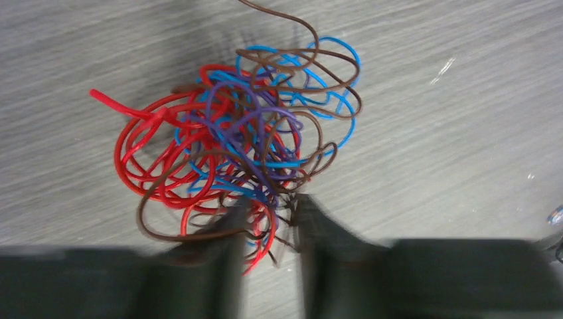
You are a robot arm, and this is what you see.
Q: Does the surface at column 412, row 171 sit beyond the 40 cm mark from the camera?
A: Nope.
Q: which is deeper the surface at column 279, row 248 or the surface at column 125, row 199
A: The surface at column 279, row 248.
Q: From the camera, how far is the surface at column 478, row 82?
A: 23 cm.
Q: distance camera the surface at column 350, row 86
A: 19 cm.
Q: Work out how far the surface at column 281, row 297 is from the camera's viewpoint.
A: 31 cm.
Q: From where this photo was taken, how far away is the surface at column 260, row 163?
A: 13 cm.
